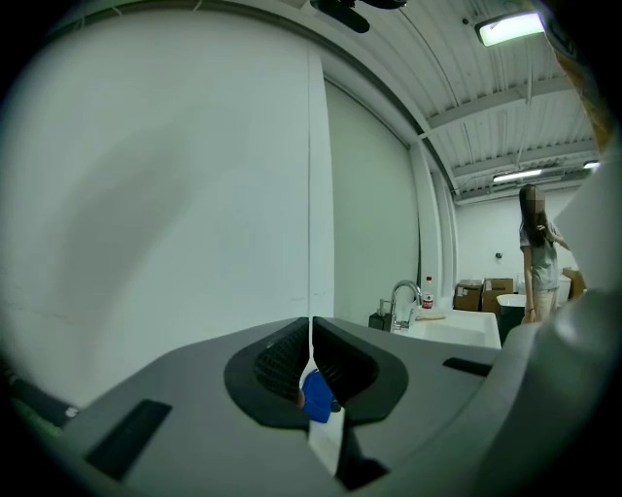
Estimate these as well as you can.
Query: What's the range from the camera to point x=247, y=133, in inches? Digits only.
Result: 13
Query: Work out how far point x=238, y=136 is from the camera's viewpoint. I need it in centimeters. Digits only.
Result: 32
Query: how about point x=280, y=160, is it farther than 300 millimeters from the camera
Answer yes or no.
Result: yes
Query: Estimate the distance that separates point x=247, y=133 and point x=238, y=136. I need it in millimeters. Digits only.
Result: 29
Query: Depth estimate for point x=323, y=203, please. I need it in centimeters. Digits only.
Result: 46
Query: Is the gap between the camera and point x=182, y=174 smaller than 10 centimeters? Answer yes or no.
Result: no
